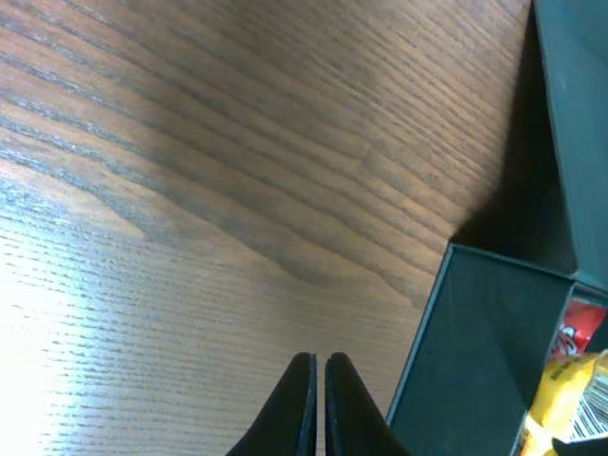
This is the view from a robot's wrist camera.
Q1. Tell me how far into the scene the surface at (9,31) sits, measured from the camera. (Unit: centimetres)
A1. 15.0

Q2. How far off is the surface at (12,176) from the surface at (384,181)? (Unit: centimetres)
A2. 17.2

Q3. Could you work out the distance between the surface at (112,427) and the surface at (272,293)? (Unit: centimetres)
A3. 9.6

